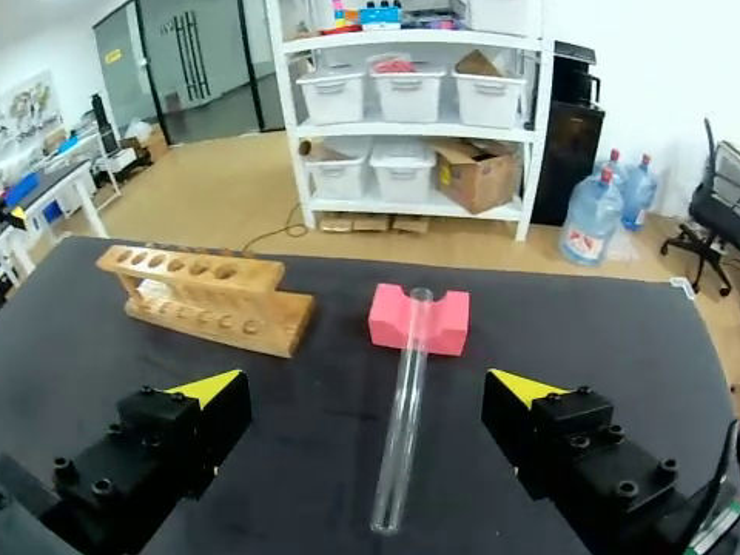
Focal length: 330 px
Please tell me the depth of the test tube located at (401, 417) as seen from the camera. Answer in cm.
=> 22.1 cm
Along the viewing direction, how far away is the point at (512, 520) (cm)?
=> 16.2 cm
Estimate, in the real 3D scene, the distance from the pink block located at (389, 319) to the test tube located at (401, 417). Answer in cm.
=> 8.1 cm
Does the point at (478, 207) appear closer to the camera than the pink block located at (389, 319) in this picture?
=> no
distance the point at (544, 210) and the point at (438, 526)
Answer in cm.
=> 175.9 cm
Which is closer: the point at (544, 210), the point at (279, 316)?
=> the point at (279, 316)
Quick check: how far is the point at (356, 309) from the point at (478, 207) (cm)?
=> 130.7 cm
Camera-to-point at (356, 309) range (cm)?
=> 32.2 cm
